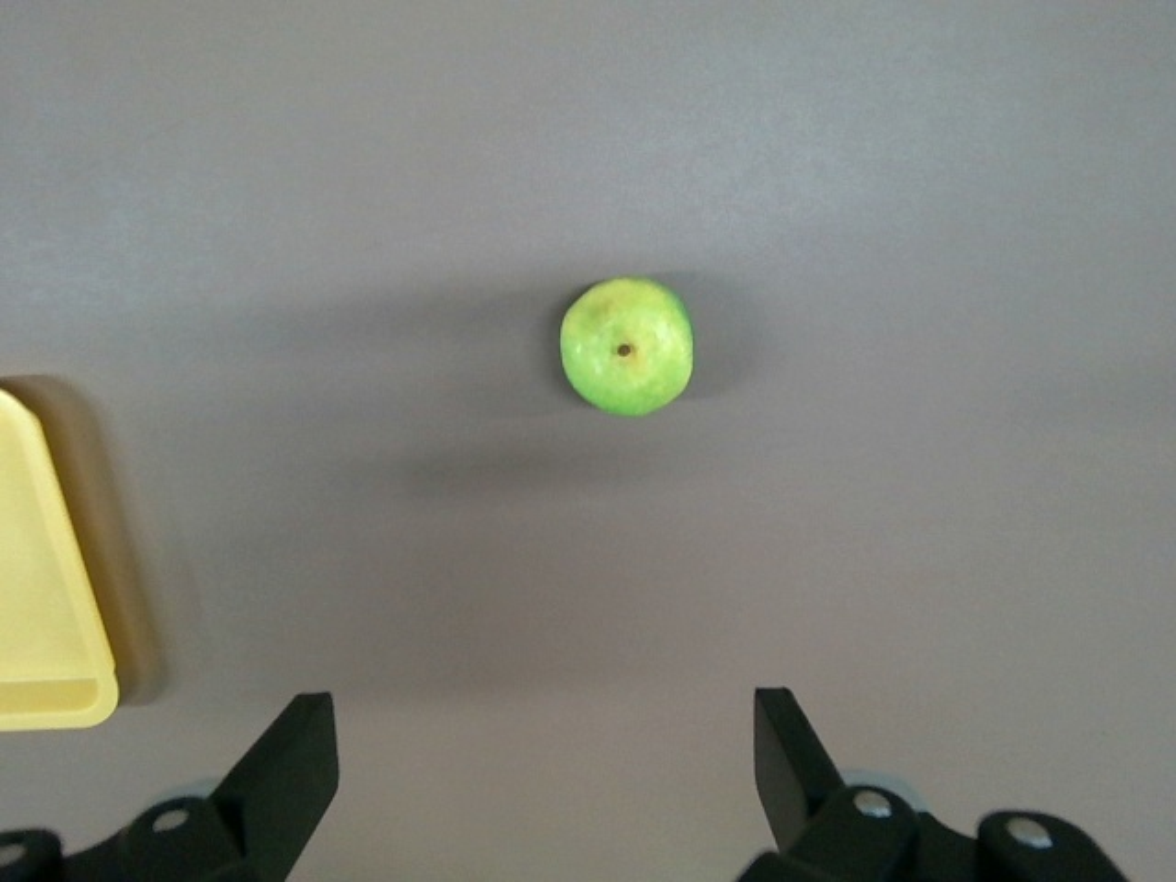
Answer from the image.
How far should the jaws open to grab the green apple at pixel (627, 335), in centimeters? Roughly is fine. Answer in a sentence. To fit around the green apple at pixel (627, 335), the fingers should spread 7 cm.
